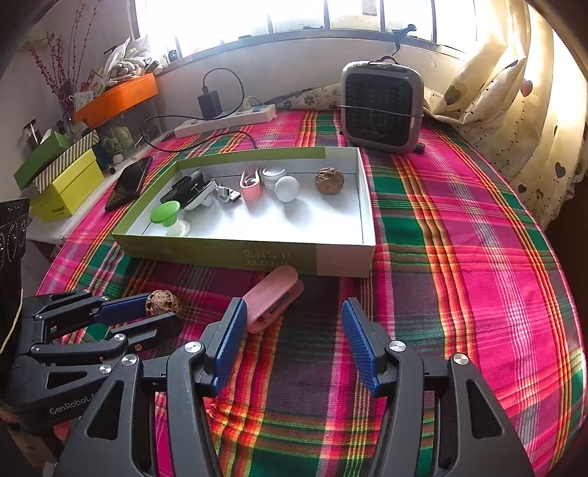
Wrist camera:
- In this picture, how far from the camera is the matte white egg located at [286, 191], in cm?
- 21 centimeters
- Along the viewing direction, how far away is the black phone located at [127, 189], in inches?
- 12 inches
